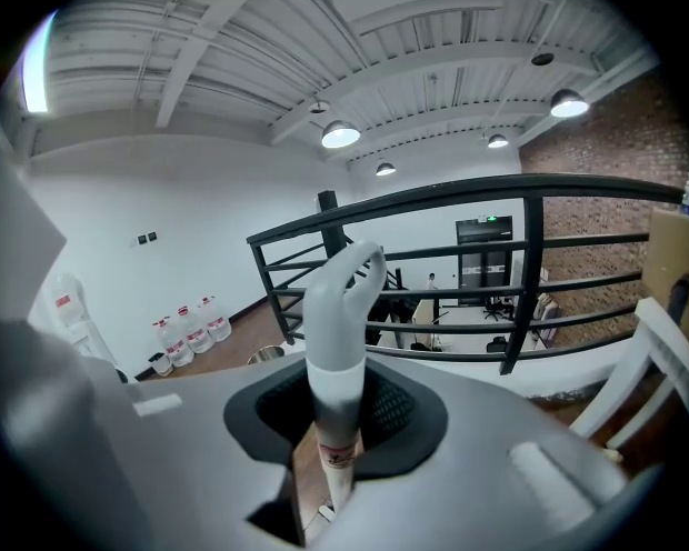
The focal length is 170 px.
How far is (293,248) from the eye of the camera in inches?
123.88

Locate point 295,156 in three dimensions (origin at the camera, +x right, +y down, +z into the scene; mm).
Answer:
(-1048, -2530, 2999)

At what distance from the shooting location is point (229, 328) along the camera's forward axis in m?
1.80

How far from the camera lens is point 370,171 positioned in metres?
5.09

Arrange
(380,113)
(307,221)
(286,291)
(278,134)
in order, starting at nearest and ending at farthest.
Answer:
(307,221) → (286,291) → (278,134) → (380,113)

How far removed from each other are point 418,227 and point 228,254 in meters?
5.28

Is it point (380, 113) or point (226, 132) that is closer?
point (226, 132)

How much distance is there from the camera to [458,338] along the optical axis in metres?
3.85

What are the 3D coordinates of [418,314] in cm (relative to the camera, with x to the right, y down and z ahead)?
(163.2, 88.2, 350.8)

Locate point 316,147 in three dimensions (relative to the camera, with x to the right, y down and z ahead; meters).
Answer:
(-0.719, -3.277, 3.591)

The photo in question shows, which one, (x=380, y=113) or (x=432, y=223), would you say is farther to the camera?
(x=432, y=223)

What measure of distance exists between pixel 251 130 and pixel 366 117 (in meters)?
2.27

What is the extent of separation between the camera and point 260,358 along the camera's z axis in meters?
0.95

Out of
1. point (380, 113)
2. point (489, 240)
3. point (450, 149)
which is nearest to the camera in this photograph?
point (380, 113)

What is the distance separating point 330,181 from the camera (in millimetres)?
4227

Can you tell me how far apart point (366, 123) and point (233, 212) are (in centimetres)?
335.5

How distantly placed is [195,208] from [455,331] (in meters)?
2.73

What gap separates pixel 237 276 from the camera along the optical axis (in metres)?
2.16

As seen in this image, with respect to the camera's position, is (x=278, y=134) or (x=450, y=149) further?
(x=450, y=149)

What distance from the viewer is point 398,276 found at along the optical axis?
4961 millimetres

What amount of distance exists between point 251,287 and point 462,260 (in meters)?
6.11

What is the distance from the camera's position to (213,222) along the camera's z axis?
1809 mm

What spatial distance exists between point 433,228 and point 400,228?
3.621 ft
